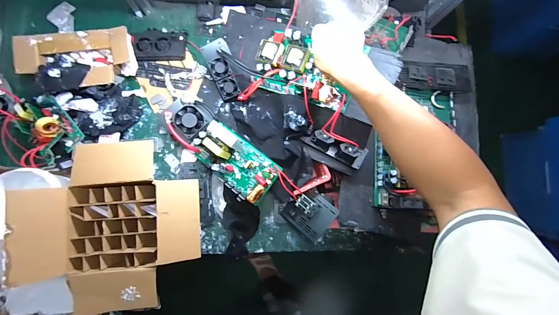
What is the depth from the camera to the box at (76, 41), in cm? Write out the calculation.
Edge pixels: (13, 64), (129, 54)
Real size across the line of sight ≈ 24.6 cm
Apparent size = √((129 − 13)² + (64 − 54)²) = 116 px
Focal length ≈ 260 px
Distance from the camera = focal length × real size ÷ apparent size = 260 × 24.6 ÷ 116 = 55.1 cm
